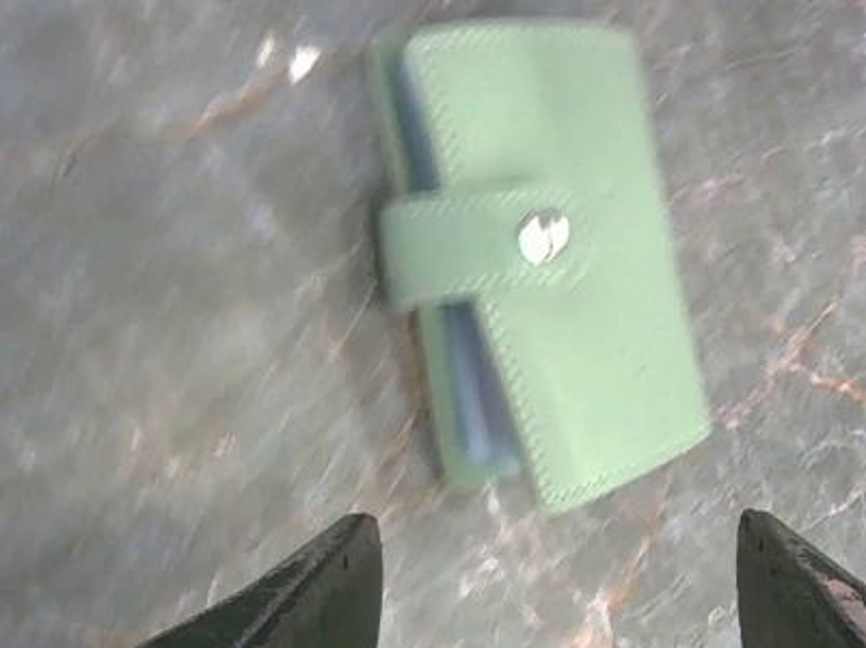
the sage-green card holder at (x=530, y=273) overall length: 11 cm
measured depth of the sage-green card holder at (x=530, y=273): 20 cm
